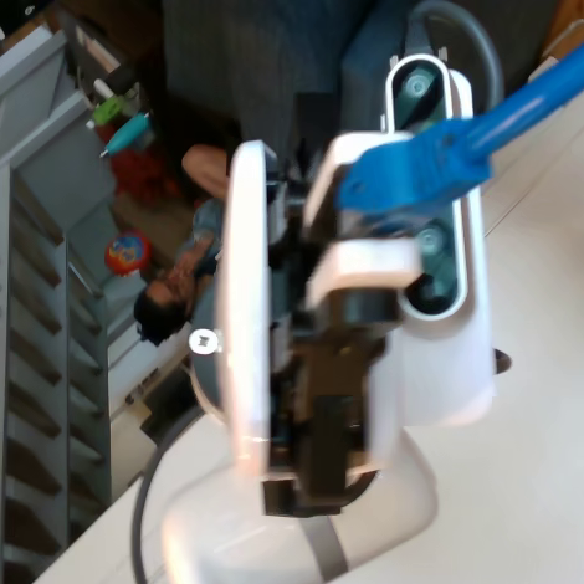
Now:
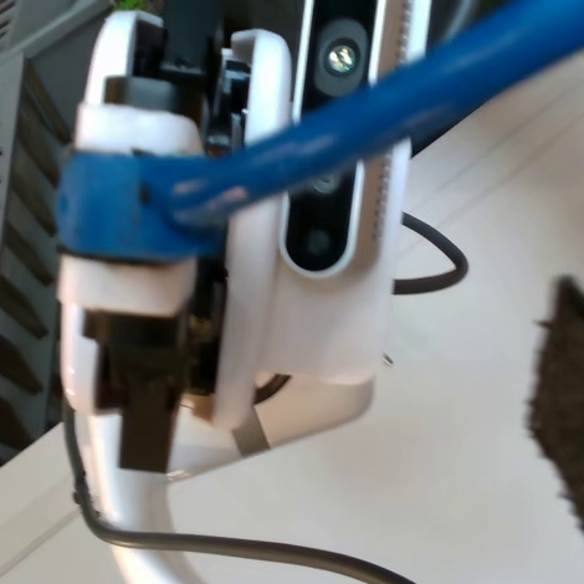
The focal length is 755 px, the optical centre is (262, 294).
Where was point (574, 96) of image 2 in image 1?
[549, 136]
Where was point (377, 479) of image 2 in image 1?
[422, 535]
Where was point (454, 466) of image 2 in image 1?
[496, 512]
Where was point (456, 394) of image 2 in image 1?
[486, 439]
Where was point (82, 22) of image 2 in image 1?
[62, 128]
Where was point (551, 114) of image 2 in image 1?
[530, 156]
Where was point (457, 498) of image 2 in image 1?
[506, 544]
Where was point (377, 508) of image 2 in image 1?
[427, 566]
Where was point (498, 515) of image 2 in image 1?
[549, 555]
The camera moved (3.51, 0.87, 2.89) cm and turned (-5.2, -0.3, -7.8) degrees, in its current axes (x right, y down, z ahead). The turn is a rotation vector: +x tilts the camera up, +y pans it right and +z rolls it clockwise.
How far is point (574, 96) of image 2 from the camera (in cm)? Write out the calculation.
Match in image 1: (549, 136)
Lens distortion: small
With the camera's turn undone = (549, 136) rotated by (5.2, 0.3, 7.8) degrees = (584, 105)
Parallax in x = 584 - 574 = 10 px
Pixels from centre = 584 - 262 = 322 px
Depth = (focal length × move right - pixels from centre × move ahead) / parallax = (755 × 3.51 - 322 × 2.89) / 10 = (2650.05 - 930.58) / 10 = 1719.47 / 10 = 171.9 cm
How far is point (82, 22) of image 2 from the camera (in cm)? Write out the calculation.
Match in image 1: (62, 128)
Lens distortion: small
With the camera's turn undone = (62, 128) rotated by (5.2, 0.3, 7.8) degrees = (91, 29)
Parallax in x = 91 - 82 = 9 px, too small to triangulate
Depth ≈ 337.2 cm
